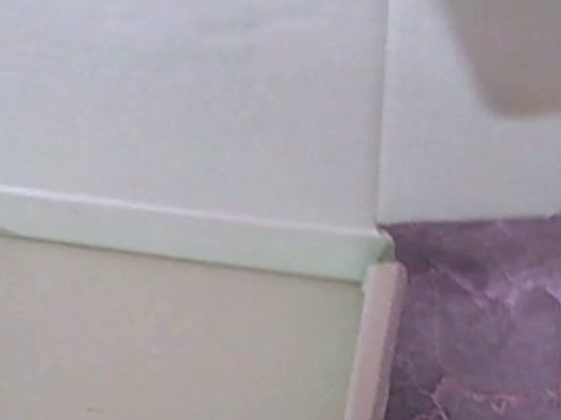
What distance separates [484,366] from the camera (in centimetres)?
19.4

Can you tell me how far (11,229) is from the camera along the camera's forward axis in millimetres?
210

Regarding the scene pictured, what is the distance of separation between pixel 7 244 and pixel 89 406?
47 mm

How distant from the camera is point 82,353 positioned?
0.207 m

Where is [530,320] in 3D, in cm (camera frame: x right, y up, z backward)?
(6.1, -2.7, -19.5)

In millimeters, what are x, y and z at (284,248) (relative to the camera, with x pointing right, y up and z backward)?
(1, -9, -185)

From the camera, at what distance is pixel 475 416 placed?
19.2cm

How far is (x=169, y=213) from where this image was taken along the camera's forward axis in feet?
0.577

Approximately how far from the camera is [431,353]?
0.645ft

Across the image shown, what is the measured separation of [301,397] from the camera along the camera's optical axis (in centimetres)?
19.8

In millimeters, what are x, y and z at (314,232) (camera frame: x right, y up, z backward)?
(7, -5, -170)

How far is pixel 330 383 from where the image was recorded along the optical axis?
0.198 metres

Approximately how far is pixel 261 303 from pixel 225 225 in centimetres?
3.5

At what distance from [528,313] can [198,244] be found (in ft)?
0.266

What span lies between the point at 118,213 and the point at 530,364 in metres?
0.103

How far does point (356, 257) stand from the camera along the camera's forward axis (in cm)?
18.4
